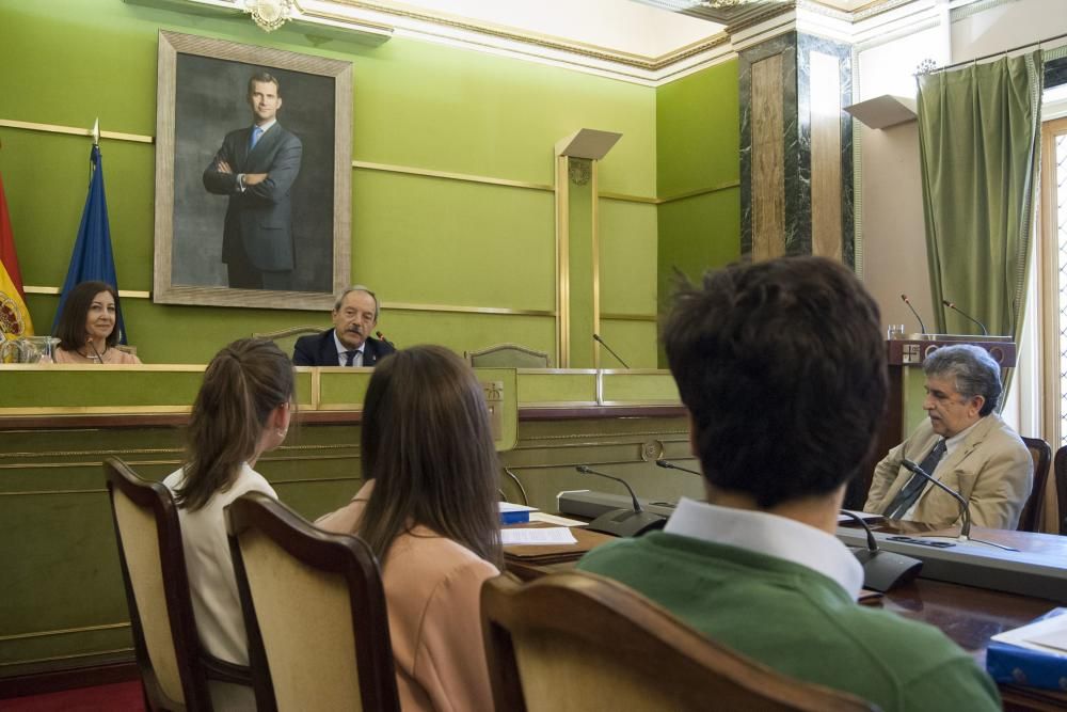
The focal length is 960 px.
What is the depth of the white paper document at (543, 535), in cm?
206.5
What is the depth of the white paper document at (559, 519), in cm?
240.2
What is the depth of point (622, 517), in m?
2.22
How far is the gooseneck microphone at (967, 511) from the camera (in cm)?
213.7
